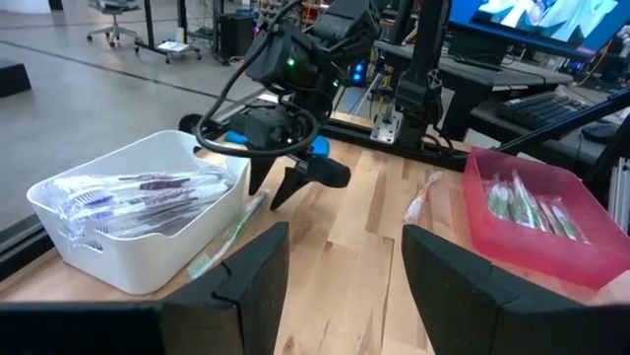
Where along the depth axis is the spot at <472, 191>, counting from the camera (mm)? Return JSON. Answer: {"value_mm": 523}
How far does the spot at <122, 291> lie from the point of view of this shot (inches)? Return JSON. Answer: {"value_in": 12.2}
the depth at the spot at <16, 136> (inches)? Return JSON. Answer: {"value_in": 81.9}
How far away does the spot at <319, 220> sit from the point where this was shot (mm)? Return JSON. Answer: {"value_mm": 456}
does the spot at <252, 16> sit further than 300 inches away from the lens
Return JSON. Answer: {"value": false}
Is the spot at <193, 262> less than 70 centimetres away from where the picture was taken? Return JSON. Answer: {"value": true}
